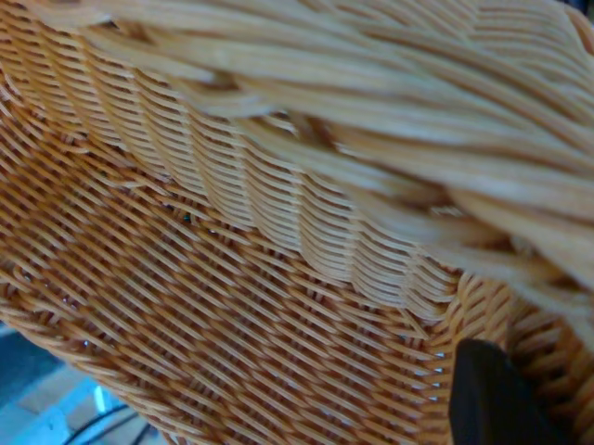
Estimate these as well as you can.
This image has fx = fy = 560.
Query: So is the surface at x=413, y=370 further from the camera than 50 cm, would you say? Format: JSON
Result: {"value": false}
